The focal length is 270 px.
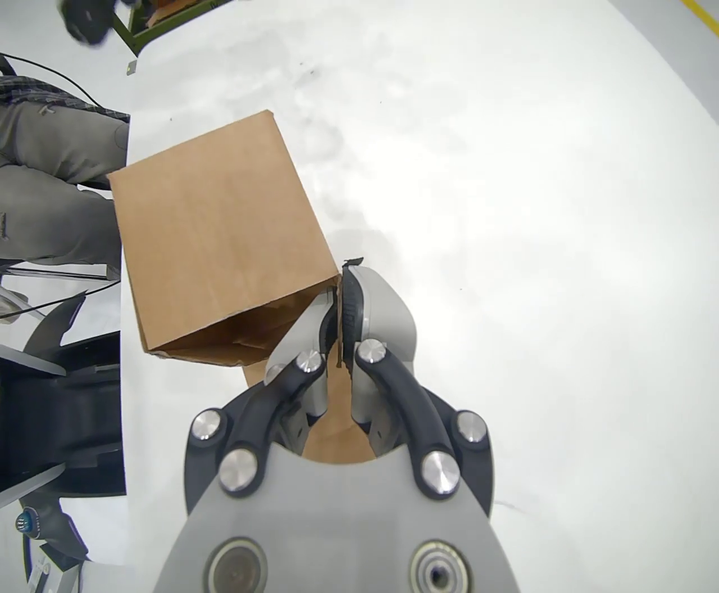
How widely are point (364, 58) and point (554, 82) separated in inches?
7.77

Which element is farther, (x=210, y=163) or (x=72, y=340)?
(x=72, y=340)

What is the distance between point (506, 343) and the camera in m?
0.19

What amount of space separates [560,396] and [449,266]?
0.403 feet

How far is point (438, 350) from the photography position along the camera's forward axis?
201mm

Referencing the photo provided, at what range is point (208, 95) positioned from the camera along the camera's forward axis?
32.0cm

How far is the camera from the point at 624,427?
0.16 meters

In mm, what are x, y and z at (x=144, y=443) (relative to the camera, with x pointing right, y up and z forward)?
(-183, -147, 233)

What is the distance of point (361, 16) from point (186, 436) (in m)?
0.49

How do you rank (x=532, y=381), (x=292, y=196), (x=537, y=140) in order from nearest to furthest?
1. (x=292, y=196)
2. (x=532, y=381)
3. (x=537, y=140)

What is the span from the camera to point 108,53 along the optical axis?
140.9cm

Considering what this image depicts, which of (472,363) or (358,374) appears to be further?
(472,363)

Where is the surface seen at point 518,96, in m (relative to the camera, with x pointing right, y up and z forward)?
(0.166, 0.179, 0.240)

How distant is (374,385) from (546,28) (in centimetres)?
40.6

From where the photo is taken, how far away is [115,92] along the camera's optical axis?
1291 mm

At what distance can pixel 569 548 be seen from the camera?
15.0 centimetres

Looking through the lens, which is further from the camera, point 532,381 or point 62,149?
point 62,149

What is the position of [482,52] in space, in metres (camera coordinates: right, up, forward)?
(0.144, 0.241, 0.259)

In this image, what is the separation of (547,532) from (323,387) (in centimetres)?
20.8

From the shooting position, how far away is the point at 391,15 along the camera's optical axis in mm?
295

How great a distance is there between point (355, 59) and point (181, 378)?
14.85 inches

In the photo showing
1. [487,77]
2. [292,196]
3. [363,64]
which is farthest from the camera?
[363,64]

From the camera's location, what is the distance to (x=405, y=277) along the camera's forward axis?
22.0 cm
